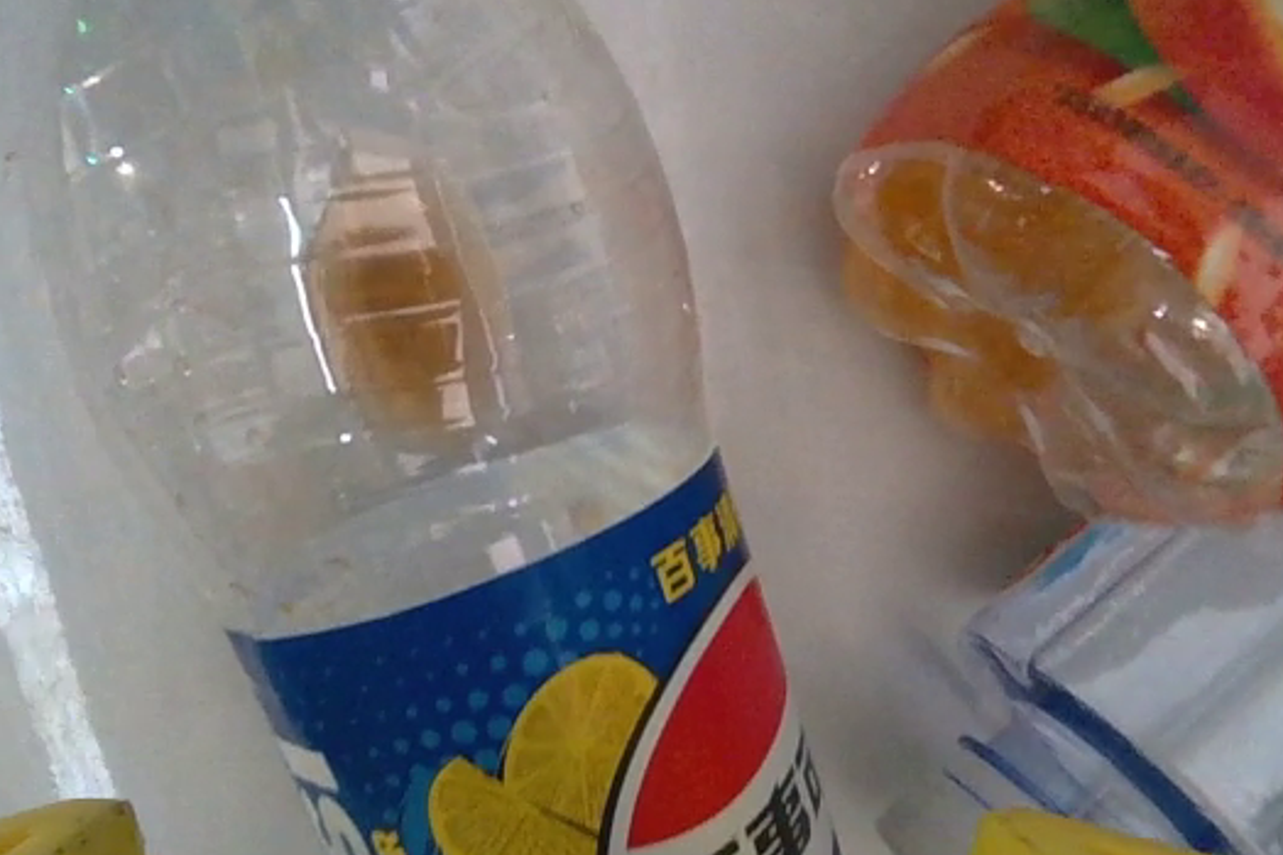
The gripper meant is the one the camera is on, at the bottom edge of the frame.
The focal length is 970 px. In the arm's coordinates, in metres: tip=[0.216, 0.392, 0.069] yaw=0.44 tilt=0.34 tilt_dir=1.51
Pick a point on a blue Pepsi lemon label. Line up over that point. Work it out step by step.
Blue Pepsi lemon label: pixel (500, 728)
Where the gripper would land: (555, 848)
Error right in the picture ≈ -0.006 m
Error up in the picture ≈ 0.015 m
Picture right, in the arm's axes = (cos(yaw), sin(yaw)) = (cos(0.44), sin(0.44)) = (0.905, 0.426)
Picture up, in the arm's axes = (-sin(yaw), cos(yaw)) = (-0.426, 0.905)
Move = error right * picture right + error up * picture up = -0.006 * (0.905, 0.426) + 0.015 * (-0.426, 0.905) = (-0.012, 0.011) m
Target = tip + move = (0.216, 0.392) + (-0.012, 0.011) = (0.204, 0.403) m
Distance to move = sqrt((-0.012)^2 + 0.011^2) = 0.016 m
Already lined up (within 0.02 m)? 0.016 < 0.02, so yes
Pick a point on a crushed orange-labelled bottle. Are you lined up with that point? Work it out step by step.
Crushed orange-labelled bottle: pixel (1085, 260)
Where the gripper would land: (555, 848)
Error right in the picture ≈ 0.051 m
Error up in the picture ≈ 0.058 m
Picture right, in the arm's axes = (cos(yaw), sin(yaw)) = (cos(0.44), sin(0.44)) = (0.905, 0.426)
Picture up, in the arm's axes = (-sin(yaw), cos(yaw)) = (-0.426, 0.905)
Move = error right * picture right + error up * picture up = 0.051 * (0.905, 0.426) + 0.058 * (-0.426, 0.905) = (0.021, 0.074) m
Target = tip + move = (0.216, 0.392) + (0.021, 0.074) = (0.237, 0.466) m
Distance to move = sqrt(0.021^2 + 0.074^2) = 0.077 m
Lined up (within 0.02 m)? 0.077 >= 0.02, so no
